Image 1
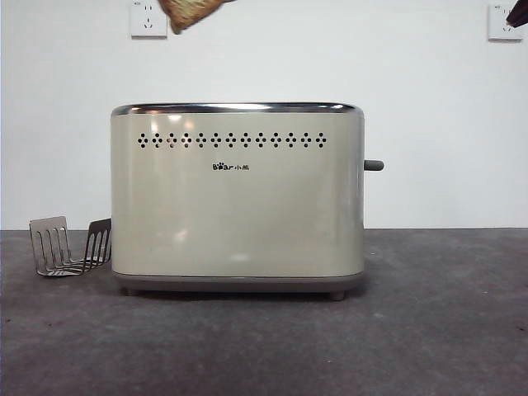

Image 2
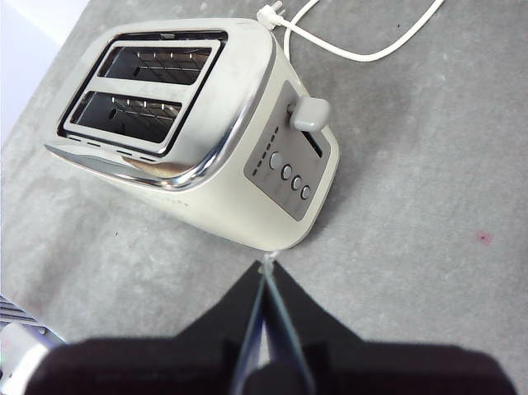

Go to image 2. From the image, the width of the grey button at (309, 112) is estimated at 29 mm.
